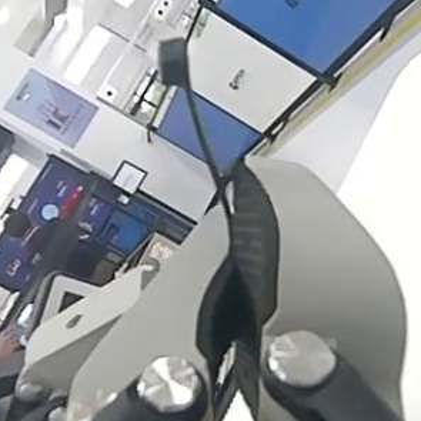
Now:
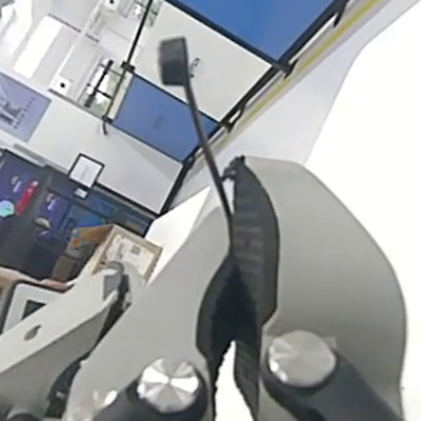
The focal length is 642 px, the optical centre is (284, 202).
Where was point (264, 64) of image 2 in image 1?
[309, 77]
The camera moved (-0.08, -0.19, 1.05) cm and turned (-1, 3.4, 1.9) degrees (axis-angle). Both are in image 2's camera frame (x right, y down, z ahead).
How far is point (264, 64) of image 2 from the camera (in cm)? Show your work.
Same point in image 1: (309, 77)
Lens distortion: small
With the camera's turn undone = (309, 77) rotated by (1, -3.4, -1.9) degrees = (267, 65)
Parallax in x = 267 − 264 = 3 px, too small to triangulate
Depth by eye ≈ 370.4 cm
